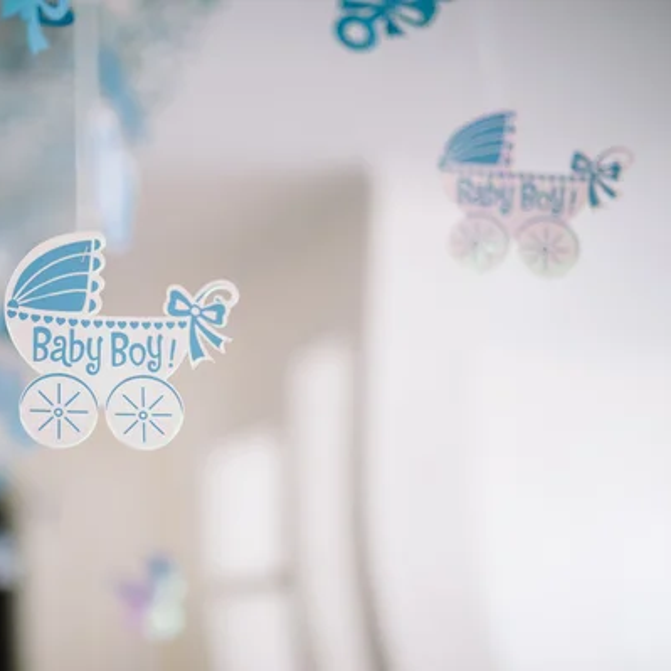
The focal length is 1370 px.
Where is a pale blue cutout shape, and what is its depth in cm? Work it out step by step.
Pixel: (115, 184)
Endpoints: (105, 113), (121, 251)
Size in the image = √((121 − 105)² + (251 − 113)²) = 139 px
Real size ≈ 10.6 cm
Depth = focal length × real size ÷ size in the image = 1370 × 10.6 ÷ 139 = 104.5 cm
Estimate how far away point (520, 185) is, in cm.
101.8
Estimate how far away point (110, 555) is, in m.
1.19
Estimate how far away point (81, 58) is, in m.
1.01
